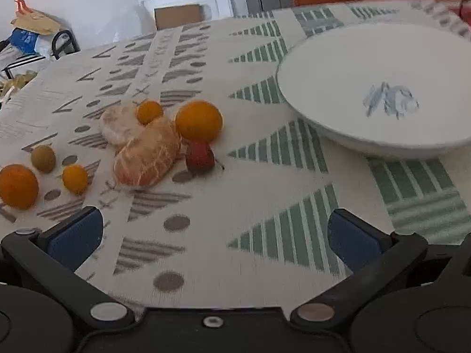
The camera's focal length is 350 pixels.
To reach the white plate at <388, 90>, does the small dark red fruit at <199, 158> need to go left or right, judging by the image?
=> right
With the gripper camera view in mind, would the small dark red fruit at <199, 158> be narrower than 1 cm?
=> no
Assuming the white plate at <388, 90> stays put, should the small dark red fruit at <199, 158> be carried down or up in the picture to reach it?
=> up
